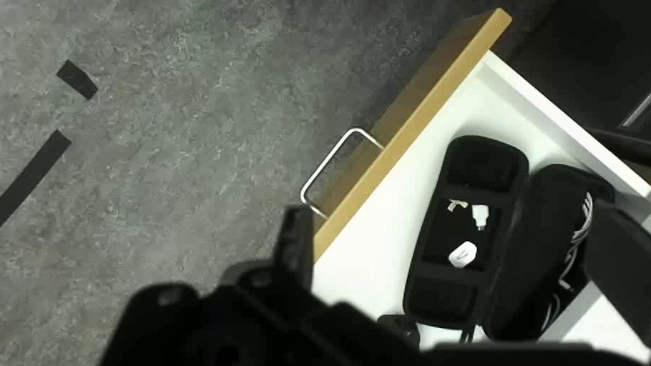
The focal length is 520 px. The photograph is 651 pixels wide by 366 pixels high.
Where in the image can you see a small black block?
(400,327)

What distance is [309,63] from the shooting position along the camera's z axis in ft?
4.331

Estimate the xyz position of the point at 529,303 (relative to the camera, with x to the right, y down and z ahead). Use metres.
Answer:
(0.256, 0.152, 0.656)

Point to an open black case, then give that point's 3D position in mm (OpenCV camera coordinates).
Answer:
(461, 230), at (165, 58, 632)

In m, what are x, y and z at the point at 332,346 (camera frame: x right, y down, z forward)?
(0.001, 0.027, 0.089)

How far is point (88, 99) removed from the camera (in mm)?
1349

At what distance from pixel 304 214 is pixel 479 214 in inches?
20.07

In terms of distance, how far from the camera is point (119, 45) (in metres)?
1.319

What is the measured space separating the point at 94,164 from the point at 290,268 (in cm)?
139.0

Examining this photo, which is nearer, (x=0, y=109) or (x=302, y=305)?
(x=302, y=305)

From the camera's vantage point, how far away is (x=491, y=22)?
0.484 metres

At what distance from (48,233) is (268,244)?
578mm

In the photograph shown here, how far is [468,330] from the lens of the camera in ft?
2.160

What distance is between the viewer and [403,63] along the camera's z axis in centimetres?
131.7

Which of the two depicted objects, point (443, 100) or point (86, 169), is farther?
point (86, 169)

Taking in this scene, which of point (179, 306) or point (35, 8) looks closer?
point (179, 306)

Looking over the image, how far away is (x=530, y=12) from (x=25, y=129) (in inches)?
51.71

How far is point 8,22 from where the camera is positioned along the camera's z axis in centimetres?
130.8

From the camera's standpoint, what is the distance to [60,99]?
1.349 m

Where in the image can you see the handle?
(325, 163)
